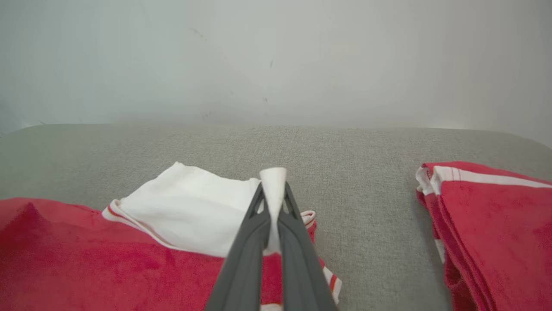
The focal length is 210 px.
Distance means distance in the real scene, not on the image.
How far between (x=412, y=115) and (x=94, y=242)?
0.619 m

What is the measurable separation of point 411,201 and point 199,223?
0.185 metres

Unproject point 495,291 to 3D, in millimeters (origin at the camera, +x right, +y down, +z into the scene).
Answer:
(121, 74, 107)

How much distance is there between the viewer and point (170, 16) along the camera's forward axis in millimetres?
434

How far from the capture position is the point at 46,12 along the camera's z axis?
47.6cm

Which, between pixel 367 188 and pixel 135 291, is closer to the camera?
pixel 135 291

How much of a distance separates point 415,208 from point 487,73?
16.46 inches

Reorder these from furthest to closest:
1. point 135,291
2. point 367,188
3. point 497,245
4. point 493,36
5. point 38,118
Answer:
1. point 38,118
2. point 493,36
3. point 367,188
4. point 135,291
5. point 497,245

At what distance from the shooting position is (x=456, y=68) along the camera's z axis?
403 millimetres

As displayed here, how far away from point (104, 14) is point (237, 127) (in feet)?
1.493

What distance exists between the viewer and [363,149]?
0.819ft

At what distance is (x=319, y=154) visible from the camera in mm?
251

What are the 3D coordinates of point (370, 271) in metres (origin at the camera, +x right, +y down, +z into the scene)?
(0.073, 0.088, 0.159)

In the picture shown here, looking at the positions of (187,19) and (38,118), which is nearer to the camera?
(187,19)

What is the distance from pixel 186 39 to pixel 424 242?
550mm

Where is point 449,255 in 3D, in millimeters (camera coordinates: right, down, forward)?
(115, 66, 134)

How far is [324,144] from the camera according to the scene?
0.264m

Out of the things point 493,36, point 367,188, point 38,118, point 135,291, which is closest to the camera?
point 135,291

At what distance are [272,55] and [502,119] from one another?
21.59 inches

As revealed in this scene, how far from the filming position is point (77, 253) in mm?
192

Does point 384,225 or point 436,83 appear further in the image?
point 436,83

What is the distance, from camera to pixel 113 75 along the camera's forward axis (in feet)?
1.954

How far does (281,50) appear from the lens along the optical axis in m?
0.447
